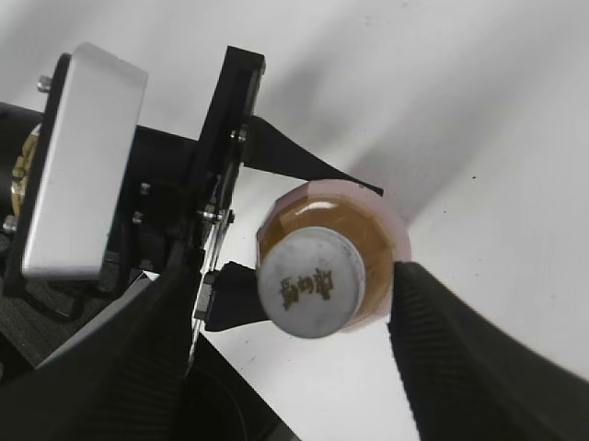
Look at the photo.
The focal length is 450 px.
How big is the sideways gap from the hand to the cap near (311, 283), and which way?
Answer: 6 mm to the right.
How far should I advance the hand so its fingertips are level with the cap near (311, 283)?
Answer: 8 mm.
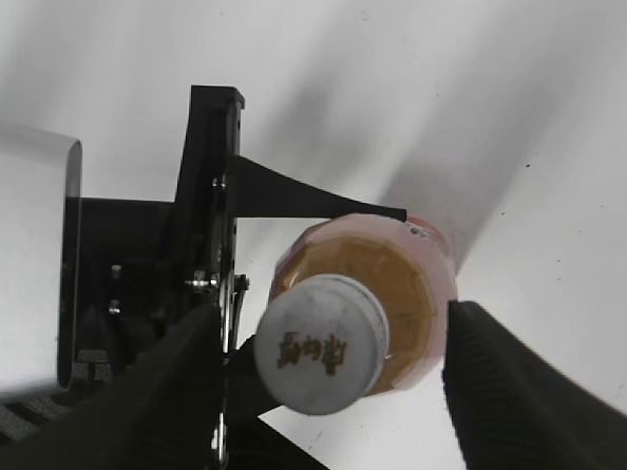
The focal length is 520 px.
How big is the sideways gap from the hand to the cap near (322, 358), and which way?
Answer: 3 mm to the left.
